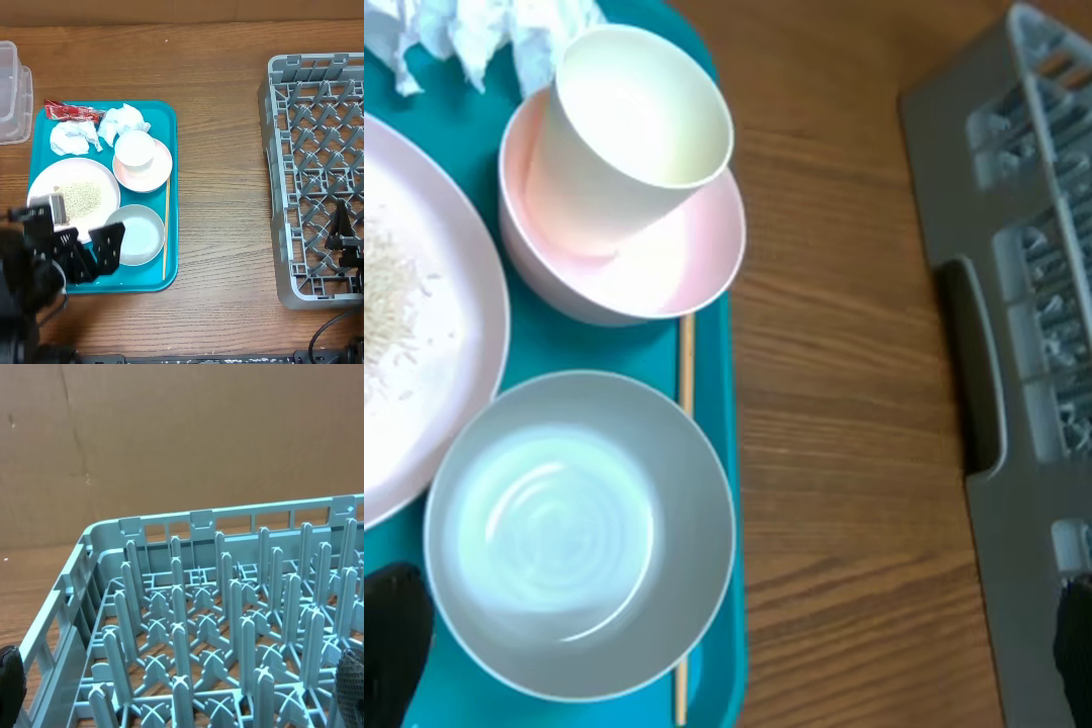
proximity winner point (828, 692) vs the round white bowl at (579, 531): the round white bowl at (579, 531)
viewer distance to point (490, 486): 10.6 inches
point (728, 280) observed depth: 12.2 inches
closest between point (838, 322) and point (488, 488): point (488, 488)
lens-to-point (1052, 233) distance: 16.0 inches
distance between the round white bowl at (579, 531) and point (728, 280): 5.1 inches
